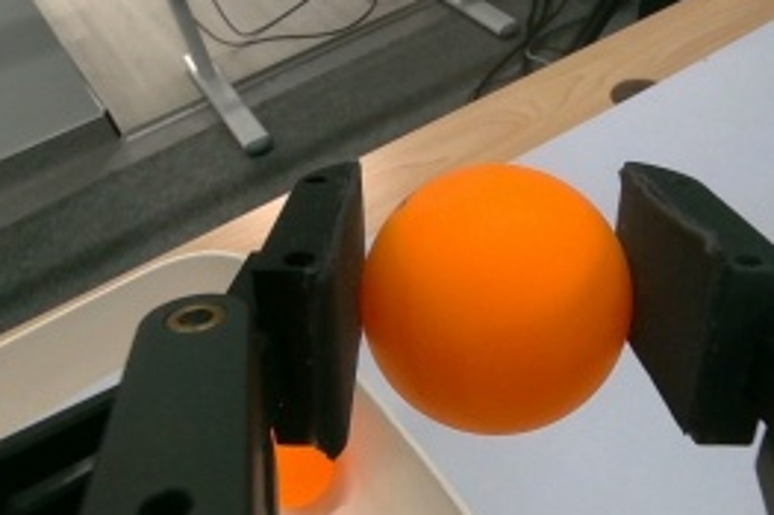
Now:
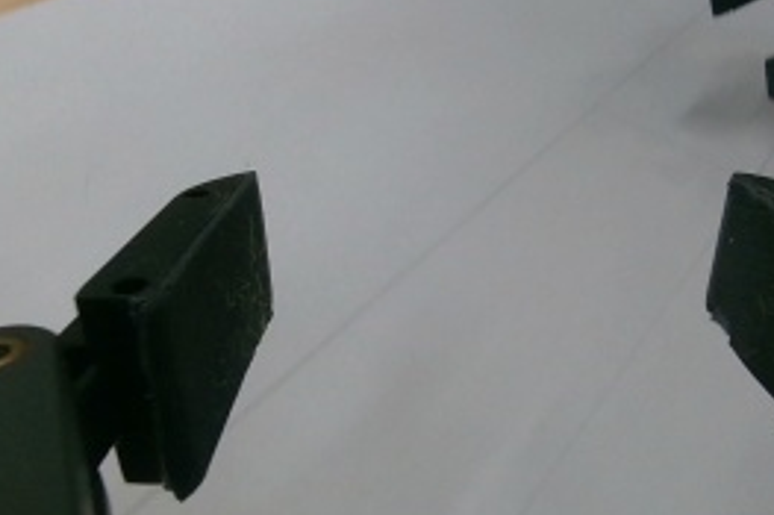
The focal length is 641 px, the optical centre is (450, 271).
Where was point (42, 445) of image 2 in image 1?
on the gripper
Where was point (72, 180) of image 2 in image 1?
hidden
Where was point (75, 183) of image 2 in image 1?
hidden
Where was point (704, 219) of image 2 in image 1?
out of view
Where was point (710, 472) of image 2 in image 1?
out of view
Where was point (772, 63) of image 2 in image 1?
out of view
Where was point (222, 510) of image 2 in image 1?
out of view
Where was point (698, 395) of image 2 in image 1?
out of view
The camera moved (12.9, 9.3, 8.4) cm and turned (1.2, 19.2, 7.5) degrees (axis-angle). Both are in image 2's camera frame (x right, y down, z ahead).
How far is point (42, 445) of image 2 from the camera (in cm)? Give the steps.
Match in image 1: it moves with the camera, so can't triangulate
Estimated depth: about 5.8 cm
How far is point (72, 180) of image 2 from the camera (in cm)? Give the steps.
Match in image 1: hidden, so can't triangulate
Estimated depth: about 28.0 cm
